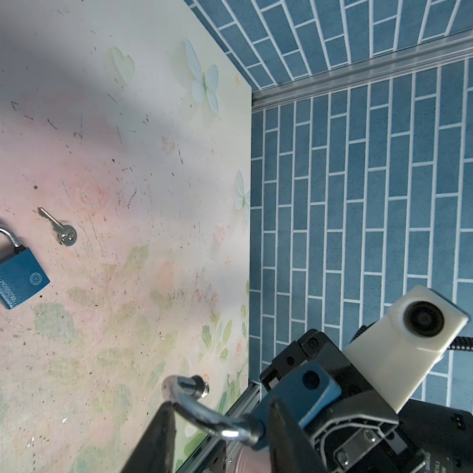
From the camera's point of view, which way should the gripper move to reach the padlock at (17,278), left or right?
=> Left
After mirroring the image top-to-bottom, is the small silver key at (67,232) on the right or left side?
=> Left
